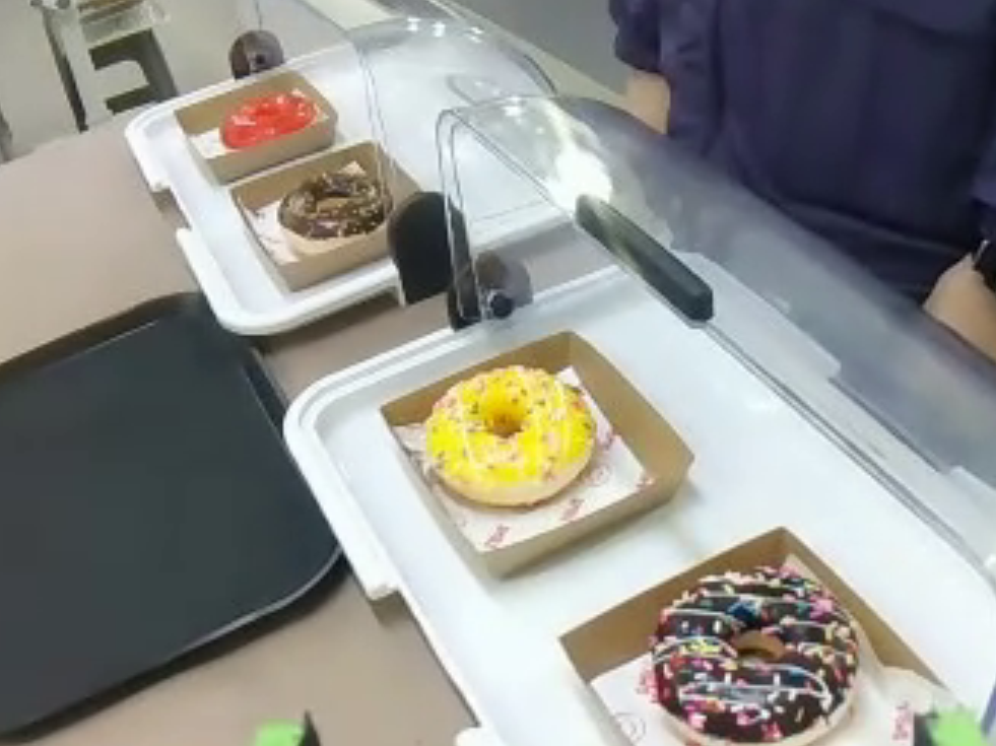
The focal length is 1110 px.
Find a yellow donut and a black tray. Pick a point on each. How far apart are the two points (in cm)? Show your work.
Yellow donut: at (507, 436), depth ≈ 59.2 cm
Black tray: at (117, 522), depth ≈ 62.9 cm
Difference in the image plane ≈ 24.2 cm
Depth difference = 62.9 − 59.2 = 3.7 cm
Straight-line distance = √(difference in the image plane² + depth difference²) = √(24.2² + 3.7²) = 24.5 cm
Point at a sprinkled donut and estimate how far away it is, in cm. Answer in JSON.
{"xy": [759, 643], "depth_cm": 46.1}
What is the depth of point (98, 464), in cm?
67.0
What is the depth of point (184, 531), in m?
0.613
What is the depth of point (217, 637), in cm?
54.7
